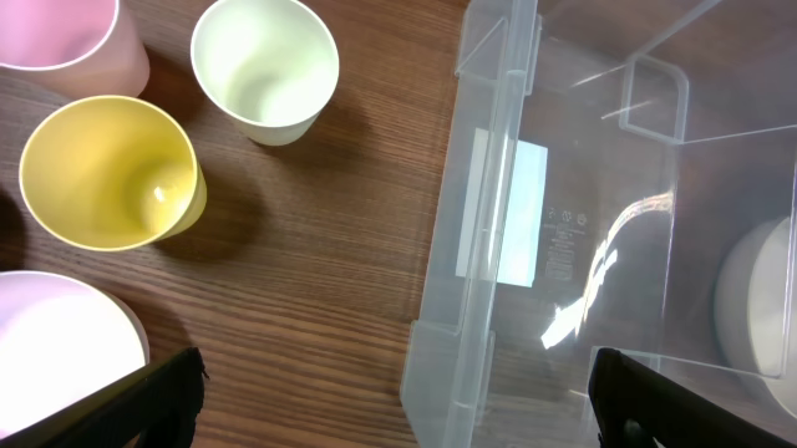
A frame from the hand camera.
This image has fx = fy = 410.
> Tell me which is closer to the gripper's fingertips, the container at (618, 173) or the yellow cup at (112, 181). Answer in JSON.
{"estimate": "yellow cup"}
> The container at (618, 173) is fixed in place; which horizontal direction should the pink cup at (70, 42) be shifted to reach it? Answer in JSON.
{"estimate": "right"}
> If the pink cup at (70, 42) is your reference, is the container at (618, 173) up or down in this image? Answer in JSON.
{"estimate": "down"}
